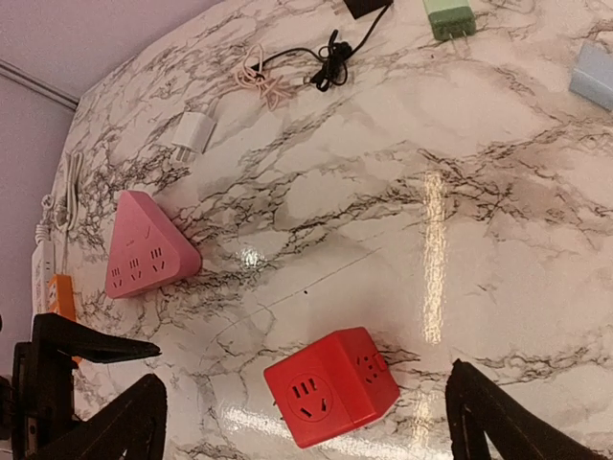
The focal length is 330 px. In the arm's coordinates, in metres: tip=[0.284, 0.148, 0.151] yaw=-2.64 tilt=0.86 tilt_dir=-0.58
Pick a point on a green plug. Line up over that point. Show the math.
Green plug: at (452, 16)
Where the gripper would land: (400, 350)
Offset right in the picture: about 0.089 m
Offset up in the picture: about 0.260 m
Picture right, in the arm's axes = (cos(yaw), sin(yaw)) = (cos(-2.64), sin(-2.64)) = (-0.877, -0.481)
Picture up, in the arm's axes = (-sin(yaw), cos(yaw)) = (0.481, -0.877)
Move = offset right * picture right + offset up * picture up = 0.089 * (-0.877, -0.481) + 0.260 * (0.481, -0.877) = (0.047, -0.271) m
New position = tip + move = (0.284, 0.148) + (0.047, -0.271) = (0.331, -0.123) m
Length of the move = sqrt(0.047^2 + (-0.271)^2) = 0.275 m
Lined up to begin with (within 0.02 m)? 0.275 >= 0.02, so no
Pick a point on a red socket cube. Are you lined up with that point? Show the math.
Red socket cube: at (335, 385)
Where the gripper would land: (400, 350)
Offset right in the picture: about -0.026 m
Offset up in the picture: about -0.014 m
Picture right, in the arm's axes = (cos(yaw), sin(yaw)) = (cos(-2.64), sin(-2.64)) = (-0.877, -0.481)
Picture up, in the arm's axes = (-sin(yaw), cos(yaw)) = (0.481, -0.877)
Move = offset right * picture right + offset up * picture up = -0.026 * (-0.877, -0.481) + (-0.014) * (0.481, -0.877) = (0.016, 0.025) m
New position = tip + move = (0.284, 0.148) + (0.016, 0.025) = (0.300, 0.173) m
Length of the move = sqrt(0.016^2 + 0.025^2) = 0.030 m
Lined up (within 0.02 m)? 0.030 >= 0.02, so no
